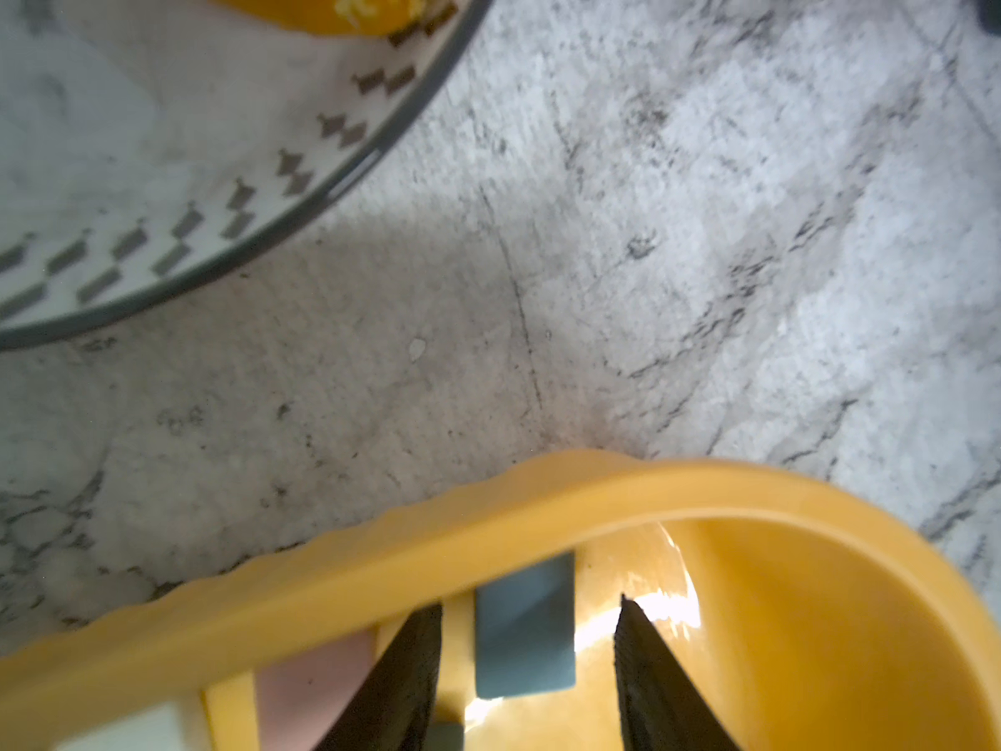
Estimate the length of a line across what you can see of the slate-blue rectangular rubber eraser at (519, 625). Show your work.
Real size ≈ 2.3 cm
Endpoints: (475, 625), (573, 625)
Apparent size = 573 - 475 = 98 px
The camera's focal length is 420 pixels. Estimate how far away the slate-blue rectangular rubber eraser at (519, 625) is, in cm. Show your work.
Depth = focal length · real size / apparent size = 420 · 2.3 / 98 = 9.9 cm
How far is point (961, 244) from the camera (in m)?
0.12
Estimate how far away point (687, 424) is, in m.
0.11
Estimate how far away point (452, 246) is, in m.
0.10
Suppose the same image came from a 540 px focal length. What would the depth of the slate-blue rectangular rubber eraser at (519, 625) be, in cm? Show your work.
Depth = focal length · real size / apparent size = 540 · 2.3 / 98 = 12.7 cm
